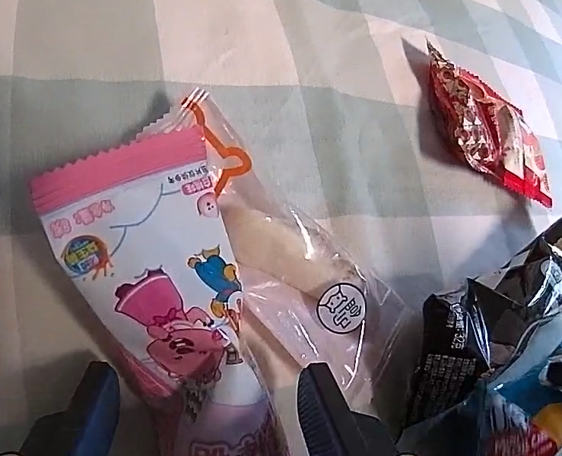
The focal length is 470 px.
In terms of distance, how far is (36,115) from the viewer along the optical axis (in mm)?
148

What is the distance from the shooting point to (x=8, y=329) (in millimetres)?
124

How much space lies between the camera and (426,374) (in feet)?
0.54

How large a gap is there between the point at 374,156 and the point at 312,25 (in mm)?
75

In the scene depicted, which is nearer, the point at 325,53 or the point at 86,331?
the point at 86,331

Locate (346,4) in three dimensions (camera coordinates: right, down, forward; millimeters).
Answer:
(40, -126, 243)

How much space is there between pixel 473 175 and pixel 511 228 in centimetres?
3.8

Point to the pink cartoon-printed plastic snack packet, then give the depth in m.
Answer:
(168, 332), 0.109 m

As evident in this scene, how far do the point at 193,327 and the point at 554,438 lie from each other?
0.14m

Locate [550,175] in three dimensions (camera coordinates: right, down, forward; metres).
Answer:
(0.193, -0.039, 0.292)

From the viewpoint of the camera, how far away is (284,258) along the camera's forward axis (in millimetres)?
160

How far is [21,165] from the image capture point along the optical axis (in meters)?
0.14

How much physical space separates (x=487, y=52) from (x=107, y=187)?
301mm

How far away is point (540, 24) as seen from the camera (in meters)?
0.39

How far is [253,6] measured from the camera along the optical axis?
8.30 inches

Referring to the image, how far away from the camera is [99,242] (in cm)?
11.2

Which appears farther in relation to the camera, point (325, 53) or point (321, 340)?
point (325, 53)

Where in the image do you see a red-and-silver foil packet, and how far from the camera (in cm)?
(487, 127), 24.0 cm

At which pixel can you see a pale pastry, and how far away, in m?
(297, 264), 0.162 m

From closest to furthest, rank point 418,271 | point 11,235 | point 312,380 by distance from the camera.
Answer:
point 312,380 → point 11,235 → point 418,271
